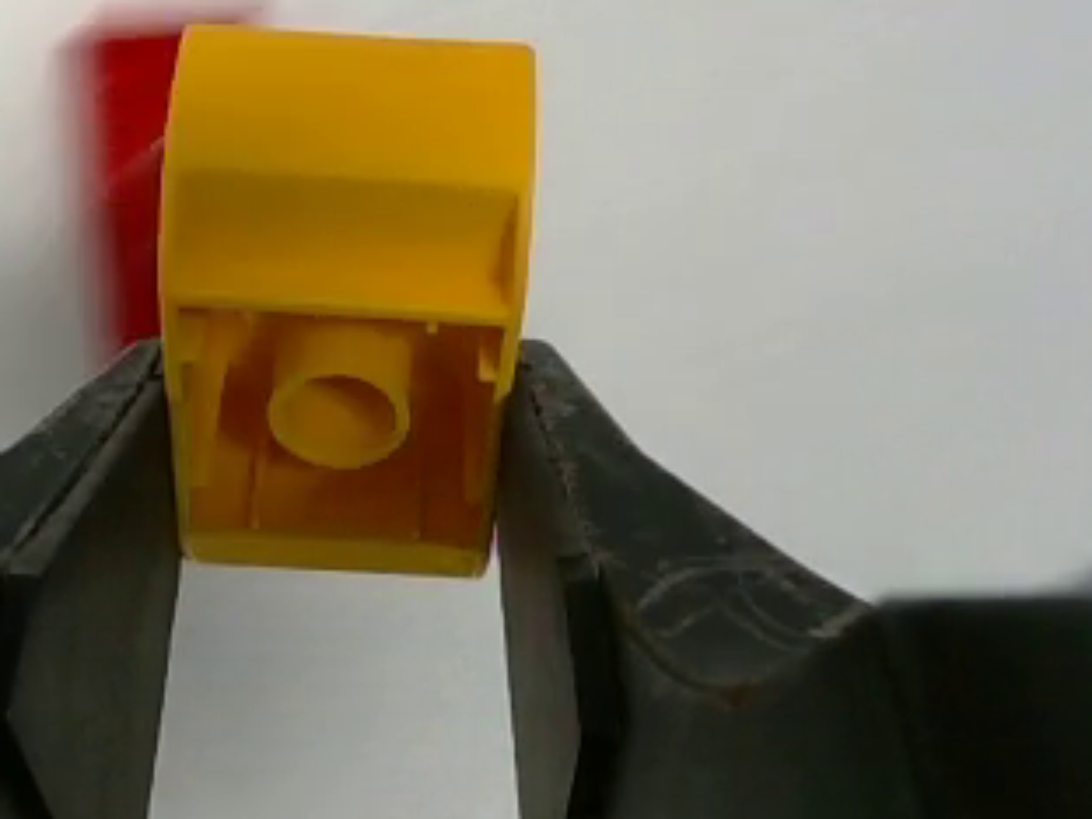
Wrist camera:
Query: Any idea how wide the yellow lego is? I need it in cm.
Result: 3.2cm.
